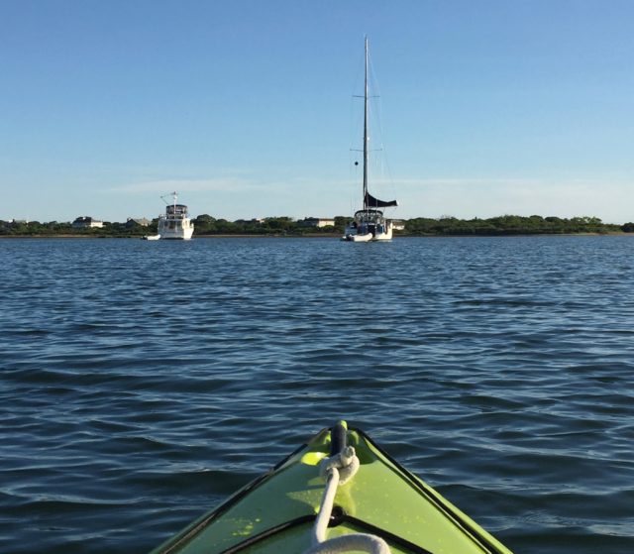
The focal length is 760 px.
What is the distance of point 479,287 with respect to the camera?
2488 centimetres

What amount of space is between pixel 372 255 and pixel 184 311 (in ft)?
122

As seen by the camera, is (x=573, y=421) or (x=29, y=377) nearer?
(x=573, y=421)

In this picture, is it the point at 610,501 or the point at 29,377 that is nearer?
the point at 610,501

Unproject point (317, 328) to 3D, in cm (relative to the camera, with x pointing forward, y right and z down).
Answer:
(1492, 1, 102)

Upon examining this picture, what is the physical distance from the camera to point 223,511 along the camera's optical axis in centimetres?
362

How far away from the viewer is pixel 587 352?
38.8ft

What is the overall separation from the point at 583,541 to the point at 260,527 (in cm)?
263

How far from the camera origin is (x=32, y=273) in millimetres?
36281

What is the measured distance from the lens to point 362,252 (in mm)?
60406

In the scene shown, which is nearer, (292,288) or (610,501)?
(610,501)

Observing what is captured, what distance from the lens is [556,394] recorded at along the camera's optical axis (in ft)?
29.1

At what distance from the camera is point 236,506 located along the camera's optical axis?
11.9ft

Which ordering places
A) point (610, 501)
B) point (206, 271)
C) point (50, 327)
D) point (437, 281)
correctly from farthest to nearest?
1. point (206, 271)
2. point (437, 281)
3. point (50, 327)
4. point (610, 501)

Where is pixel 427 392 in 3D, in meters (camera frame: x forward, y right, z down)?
(8.97, 1.31, 1.38)

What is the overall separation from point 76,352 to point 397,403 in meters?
6.01

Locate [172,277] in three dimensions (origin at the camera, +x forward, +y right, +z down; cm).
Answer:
(3266, -623, 0)

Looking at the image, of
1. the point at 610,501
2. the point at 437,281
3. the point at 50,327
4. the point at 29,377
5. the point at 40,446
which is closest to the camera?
the point at 610,501

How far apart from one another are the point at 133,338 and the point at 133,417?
19.4ft

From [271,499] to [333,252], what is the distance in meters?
60.9

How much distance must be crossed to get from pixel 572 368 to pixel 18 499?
24.8 feet

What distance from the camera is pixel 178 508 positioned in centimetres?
545

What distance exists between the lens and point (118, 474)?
6.16 m
